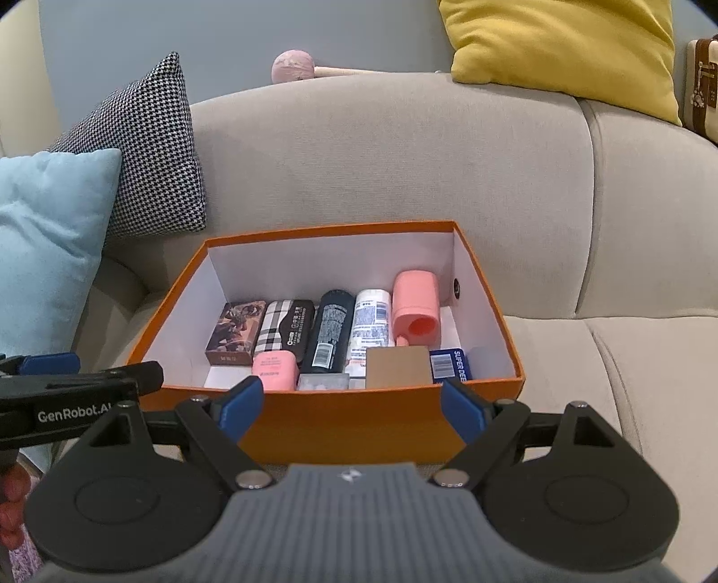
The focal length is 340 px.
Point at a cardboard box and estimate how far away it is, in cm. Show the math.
Position in the image: (396, 367)
Opposite edges: (366, 368), (430, 365)
Span in the image = √((430 - 366)² + (368 - 365)²) = 64 px
Real span ≈ 5.5 cm
Depth = focal length × real span / span in the image = 340 × 5.5 / 64 = 29.2 cm
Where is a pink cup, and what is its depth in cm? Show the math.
Position in the image: (414, 310)
Opposite edges: (391, 309), (439, 309)
Span in the image = 439 - 391 = 48 px
Real span ≈ 4.9 cm
Depth = focal length × real span / span in the image = 340 × 4.9 / 48 = 34.7 cm
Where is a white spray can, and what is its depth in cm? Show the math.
Position in the image: (369, 324)
Opposite edges: (351, 331), (390, 338)
Span in the image = √((390 - 351)² + (338 - 331)²) = 40 px
Real span ≈ 4.2 cm
Depth = focal length × real span / span in the image = 340 × 4.2 / 40 = 35.7 cm
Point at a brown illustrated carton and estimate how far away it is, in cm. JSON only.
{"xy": [235, 331], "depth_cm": 36.9}
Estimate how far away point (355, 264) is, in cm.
37.2
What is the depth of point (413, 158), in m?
0.361
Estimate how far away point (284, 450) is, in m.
0.247
